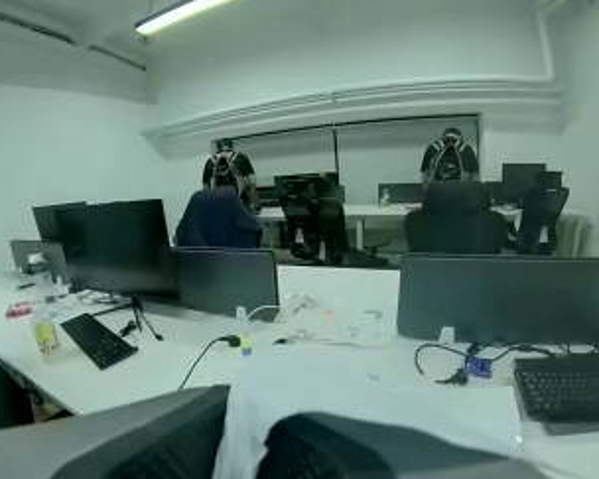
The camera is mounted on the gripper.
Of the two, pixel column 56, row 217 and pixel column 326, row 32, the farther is pixel column 326, row 32.
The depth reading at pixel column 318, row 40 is 3.24 m.
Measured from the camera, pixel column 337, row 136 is 3.93 m away.
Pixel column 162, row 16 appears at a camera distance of 2.17 m.
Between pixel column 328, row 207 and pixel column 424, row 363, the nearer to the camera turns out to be pixel column 424, row 363.
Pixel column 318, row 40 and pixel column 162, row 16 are 1.85 m apart.
